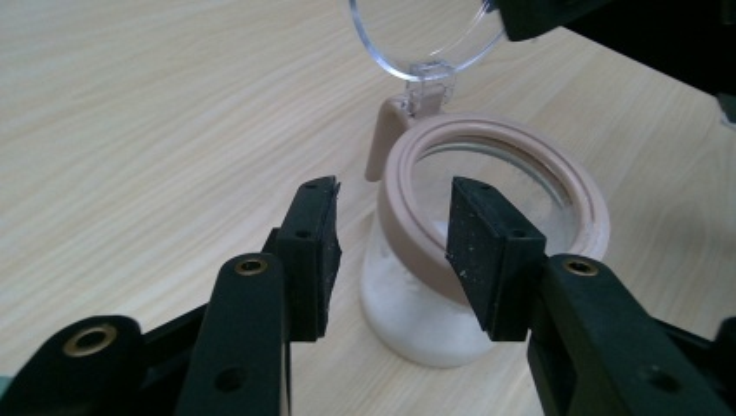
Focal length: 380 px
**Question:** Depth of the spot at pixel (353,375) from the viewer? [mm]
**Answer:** About 177 mm.

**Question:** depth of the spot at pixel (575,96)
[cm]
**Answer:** About 33.3 cm.

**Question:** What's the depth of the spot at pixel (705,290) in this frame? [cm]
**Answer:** About 22.8 cm.

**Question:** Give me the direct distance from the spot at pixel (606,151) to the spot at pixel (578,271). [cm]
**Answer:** About 27.0 cm.

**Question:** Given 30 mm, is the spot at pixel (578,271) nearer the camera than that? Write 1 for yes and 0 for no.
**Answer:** 0

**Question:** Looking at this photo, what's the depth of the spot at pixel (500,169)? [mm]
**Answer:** About 159 mm.

